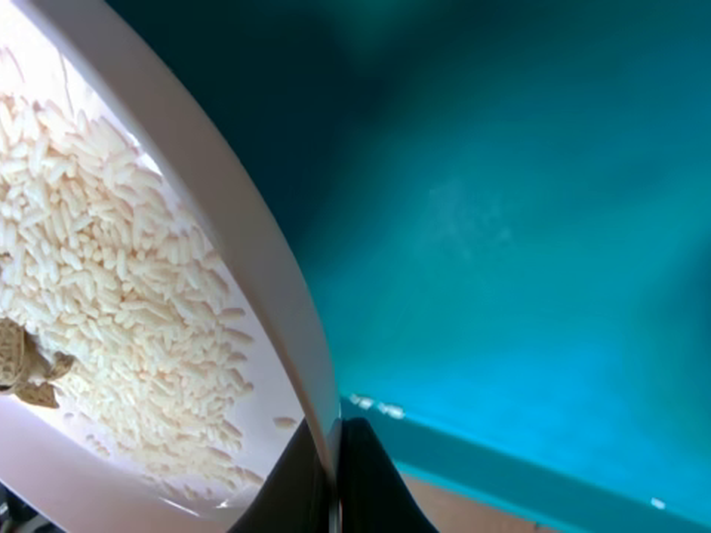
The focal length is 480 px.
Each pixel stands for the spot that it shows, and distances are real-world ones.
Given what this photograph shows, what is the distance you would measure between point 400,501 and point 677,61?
0.101 metres

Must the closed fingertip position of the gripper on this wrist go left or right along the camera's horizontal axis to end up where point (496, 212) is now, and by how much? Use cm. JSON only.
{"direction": "right", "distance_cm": 4.3}

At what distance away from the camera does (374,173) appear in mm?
133

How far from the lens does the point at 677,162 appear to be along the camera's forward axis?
0.365 ft

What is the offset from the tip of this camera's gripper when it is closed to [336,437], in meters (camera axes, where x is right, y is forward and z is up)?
(0.002, -0.019, 0.007)

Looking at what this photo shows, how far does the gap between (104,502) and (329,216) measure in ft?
0.355

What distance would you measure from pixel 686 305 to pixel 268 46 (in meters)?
0.129

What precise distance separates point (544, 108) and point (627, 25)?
2.2cm

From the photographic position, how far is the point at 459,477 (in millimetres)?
188

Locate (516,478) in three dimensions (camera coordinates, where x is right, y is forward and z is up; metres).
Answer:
(0.062, 0.188, -0.082)

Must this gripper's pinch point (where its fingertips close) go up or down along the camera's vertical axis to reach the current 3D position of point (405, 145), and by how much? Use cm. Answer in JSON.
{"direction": "up", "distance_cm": 6.5}

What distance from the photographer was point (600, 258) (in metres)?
0.130

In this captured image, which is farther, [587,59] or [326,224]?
[326,224]

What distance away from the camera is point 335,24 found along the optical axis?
0.371 ft

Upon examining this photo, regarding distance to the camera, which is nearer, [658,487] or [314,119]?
[314,119]

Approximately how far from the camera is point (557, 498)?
18.6 cm

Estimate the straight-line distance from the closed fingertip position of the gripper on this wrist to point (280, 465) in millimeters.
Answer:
26

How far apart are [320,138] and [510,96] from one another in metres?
0.049

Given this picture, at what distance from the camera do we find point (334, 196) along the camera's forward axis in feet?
0.462

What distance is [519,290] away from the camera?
0.469 ft

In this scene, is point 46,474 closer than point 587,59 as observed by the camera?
No

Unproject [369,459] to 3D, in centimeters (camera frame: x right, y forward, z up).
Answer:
(0.2, 7.3, -2.9)

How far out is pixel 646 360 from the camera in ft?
0.479

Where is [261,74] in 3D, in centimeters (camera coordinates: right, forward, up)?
(-2.5, 12.5, 5.0)

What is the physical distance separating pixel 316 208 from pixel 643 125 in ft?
0.280

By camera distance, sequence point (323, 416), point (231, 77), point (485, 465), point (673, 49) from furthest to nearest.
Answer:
point (485, 465) → point (231, 77) → point (673, 49) → point (323, 416)

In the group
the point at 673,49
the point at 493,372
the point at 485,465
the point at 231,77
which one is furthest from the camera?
the point at 485,465
